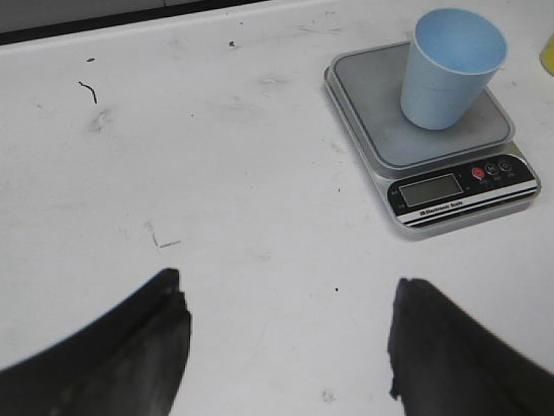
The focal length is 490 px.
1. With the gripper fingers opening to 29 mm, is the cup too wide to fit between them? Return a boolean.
True
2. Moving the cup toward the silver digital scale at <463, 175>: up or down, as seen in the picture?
down
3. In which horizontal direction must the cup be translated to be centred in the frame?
left
